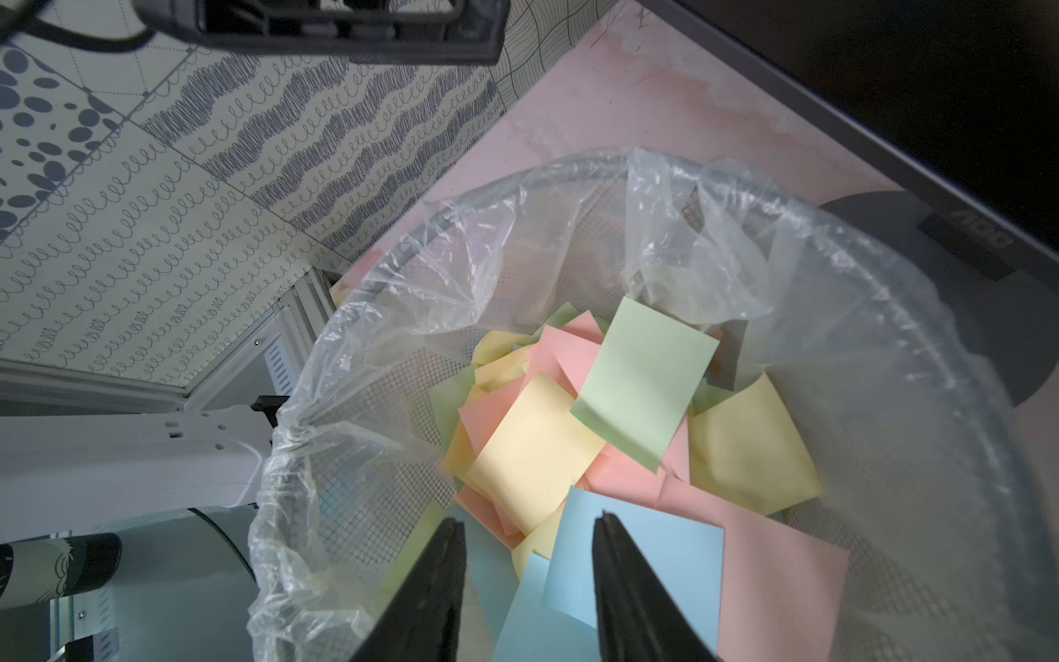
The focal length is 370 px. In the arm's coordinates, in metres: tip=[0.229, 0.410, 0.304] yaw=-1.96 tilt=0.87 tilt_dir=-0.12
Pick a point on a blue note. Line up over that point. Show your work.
Blue note: at (659, 550)
Going straight down, the gripper lands at: (587, 508)
Error right in the picture ≈ 0.032 m
Error up in the picture ≈ -0.016 m
Picture right, in the arm's axes = (cos(yaw), sin(yaw)) = (cos(-1.96), sin(-1.96)) = (-0.379, -0.925)
Picture up, in the arm's axes = (-sin(yaw), cos(yaw)) = (0.925, -0.379)
Move = error right * picture right + error up * picture up = 0.032 * (-0.379, -0.925) + (-0.016) * (0.925, -0.379) = (-0.027, -0.024) m
Target = tip + move = (0.229, 0.410) + (-0.027, -0.024) = (0.202, 0.386) m
Length of the move = sqrt((-0.027)^2 + (-0.024)^2) = 0.036 m
Already lined up (within 0.02 m)? 0.036 >= 0.02, so no
